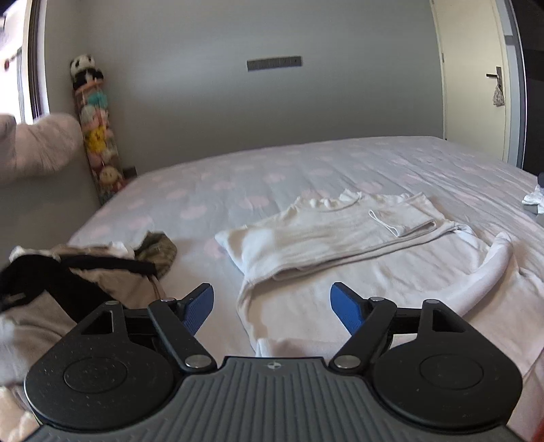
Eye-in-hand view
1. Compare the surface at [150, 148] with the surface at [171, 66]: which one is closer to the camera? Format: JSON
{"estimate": "surface at [171, 66]"}
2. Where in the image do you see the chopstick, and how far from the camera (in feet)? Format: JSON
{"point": null, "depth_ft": null}
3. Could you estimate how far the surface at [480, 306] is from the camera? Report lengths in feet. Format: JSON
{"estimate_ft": 0.8}
